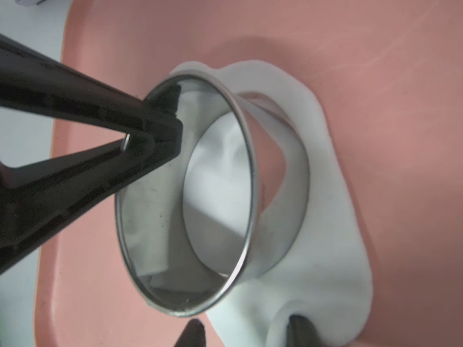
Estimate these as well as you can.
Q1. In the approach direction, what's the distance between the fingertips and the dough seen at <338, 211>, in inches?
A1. Around 0.4 in to go.

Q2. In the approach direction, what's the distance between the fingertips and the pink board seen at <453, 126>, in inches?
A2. Around 0.3 in to go.

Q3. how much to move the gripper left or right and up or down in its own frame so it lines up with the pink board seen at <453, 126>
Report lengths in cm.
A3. It's 5.5 cm to the right and 6.5 cm up.

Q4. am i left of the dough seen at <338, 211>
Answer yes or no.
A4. yes

